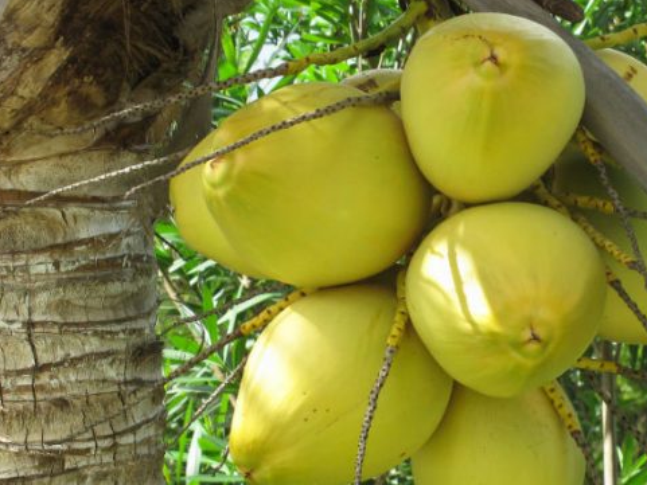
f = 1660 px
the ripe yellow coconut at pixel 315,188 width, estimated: 18 centimeters
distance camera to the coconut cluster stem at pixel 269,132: 145 centimeters
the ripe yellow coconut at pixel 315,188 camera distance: 147 centimeters
